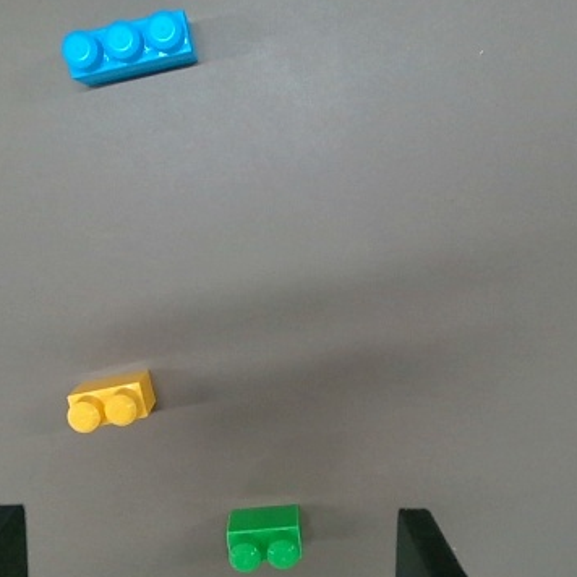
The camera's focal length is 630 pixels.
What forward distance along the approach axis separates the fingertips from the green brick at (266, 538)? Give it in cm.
35.3
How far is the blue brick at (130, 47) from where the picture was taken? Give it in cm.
45.8
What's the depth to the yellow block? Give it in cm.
50.0
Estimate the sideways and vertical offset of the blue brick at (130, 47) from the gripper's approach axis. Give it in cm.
left by 8.1, up by 20.9
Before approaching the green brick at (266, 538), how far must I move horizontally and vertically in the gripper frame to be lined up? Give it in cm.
right by 2.0, down by 18.6
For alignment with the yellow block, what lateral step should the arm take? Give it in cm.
left by 10.2
